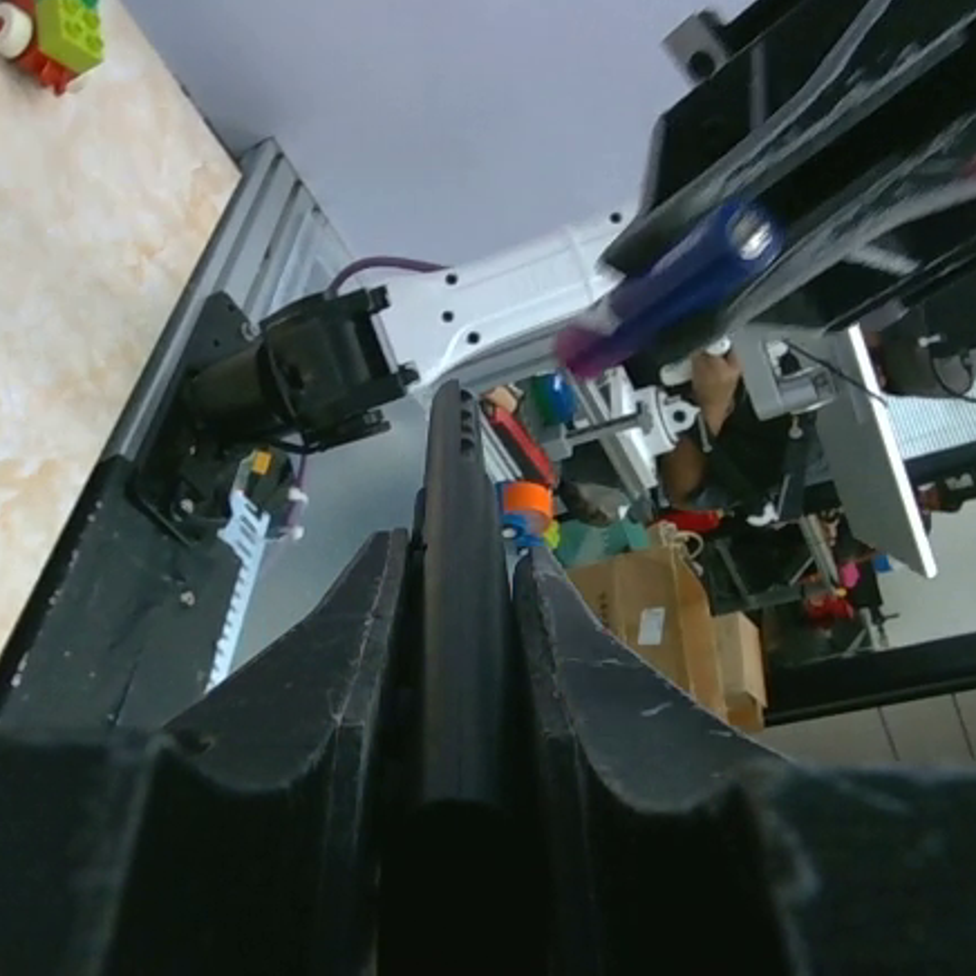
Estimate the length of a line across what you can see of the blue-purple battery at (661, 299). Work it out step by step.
True size ≈ 3.8 cm
Endpoints: (570, 371), (768, 217)
Size in pixels = √((768 − 570)² + (371 − 217)²) = 251 px
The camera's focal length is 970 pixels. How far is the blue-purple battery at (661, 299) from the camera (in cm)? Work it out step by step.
Distance = focal length × true size ÷ size in pixels = 970 × 3.8 ÷ 251 = 14.7 cm
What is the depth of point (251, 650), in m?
0.612
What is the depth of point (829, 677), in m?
4.274
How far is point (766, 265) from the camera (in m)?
0.144
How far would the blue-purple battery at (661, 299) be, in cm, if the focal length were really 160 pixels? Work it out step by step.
Distance = focal length × true size ÷ size in pixels = 160 × 3.8 ÷ 251 = 2.4 cm
